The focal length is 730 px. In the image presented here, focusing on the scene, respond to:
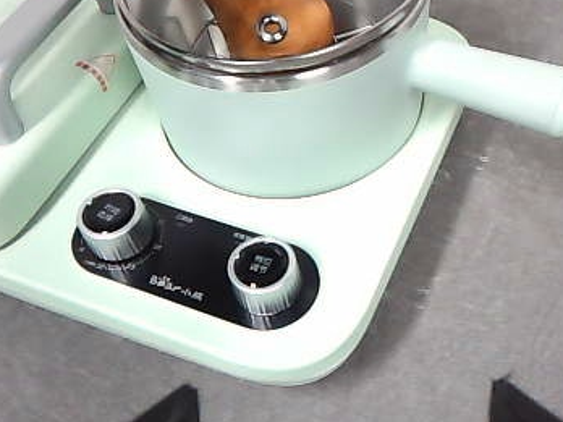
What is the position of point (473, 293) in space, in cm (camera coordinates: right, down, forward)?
(10.8, 4.7, 40.2)

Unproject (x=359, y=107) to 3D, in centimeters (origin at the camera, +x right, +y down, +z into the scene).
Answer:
(3.8, -5.0, 34.8)

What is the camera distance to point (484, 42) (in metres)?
0.522

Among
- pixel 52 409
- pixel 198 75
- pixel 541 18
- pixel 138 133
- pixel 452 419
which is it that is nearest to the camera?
pixel 198 75

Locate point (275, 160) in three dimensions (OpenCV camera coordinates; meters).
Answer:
(-0.003, -0.025, 0.365)

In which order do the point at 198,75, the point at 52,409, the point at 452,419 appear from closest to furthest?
the point at 198,75 → the point at 452,419 → the point at 52,409

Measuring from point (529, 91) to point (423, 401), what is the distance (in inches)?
6.46

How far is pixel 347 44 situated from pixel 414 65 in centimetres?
4.9

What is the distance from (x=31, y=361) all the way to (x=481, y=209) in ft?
0.897

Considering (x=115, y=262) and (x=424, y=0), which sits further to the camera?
(x=115, y=262)

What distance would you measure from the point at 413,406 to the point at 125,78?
24.9cm

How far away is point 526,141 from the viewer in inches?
18.21

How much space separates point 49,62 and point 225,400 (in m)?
0.202

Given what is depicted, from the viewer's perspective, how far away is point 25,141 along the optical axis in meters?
0.391

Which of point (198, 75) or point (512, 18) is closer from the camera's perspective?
point (198, 75)

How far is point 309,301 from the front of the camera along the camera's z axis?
1.145ft

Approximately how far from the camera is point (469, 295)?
402 millimetres

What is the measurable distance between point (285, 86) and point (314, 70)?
0.015 m

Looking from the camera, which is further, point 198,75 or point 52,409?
point 52,409

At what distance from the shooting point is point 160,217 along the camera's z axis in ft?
1.285

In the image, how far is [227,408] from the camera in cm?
38.2

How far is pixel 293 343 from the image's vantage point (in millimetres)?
338

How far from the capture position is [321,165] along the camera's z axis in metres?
0.370
